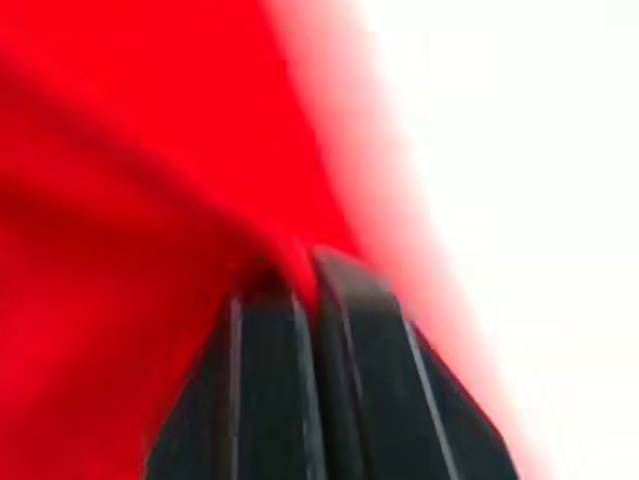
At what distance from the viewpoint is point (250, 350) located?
0.067 metres

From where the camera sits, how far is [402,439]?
61 millimetres

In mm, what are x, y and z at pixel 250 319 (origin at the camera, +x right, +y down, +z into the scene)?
(-7, 8, 71)

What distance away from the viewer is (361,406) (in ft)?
0.206

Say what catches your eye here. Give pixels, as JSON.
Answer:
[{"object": "cloth", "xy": [40, 162]}]

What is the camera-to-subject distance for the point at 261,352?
0.221 ft

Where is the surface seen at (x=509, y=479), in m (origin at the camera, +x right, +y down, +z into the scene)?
(0.016, 0.020, 0.062)

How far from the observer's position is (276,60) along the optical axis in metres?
0.239

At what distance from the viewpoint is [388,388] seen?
6.5cm

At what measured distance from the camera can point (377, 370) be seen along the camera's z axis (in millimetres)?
66

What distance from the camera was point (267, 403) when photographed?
0.062 meters
